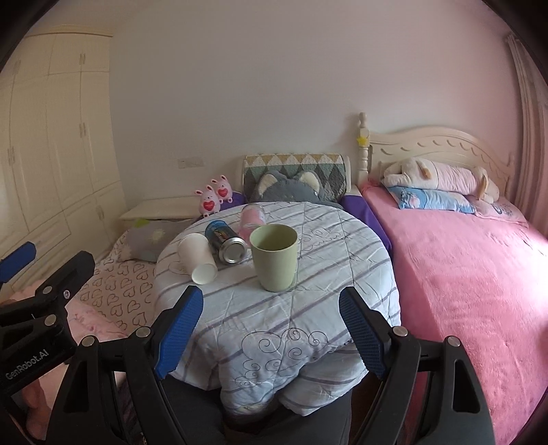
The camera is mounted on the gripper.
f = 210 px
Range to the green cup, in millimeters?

Maybe 318 millimetres.

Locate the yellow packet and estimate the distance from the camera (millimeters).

I don't see a yellow packet.

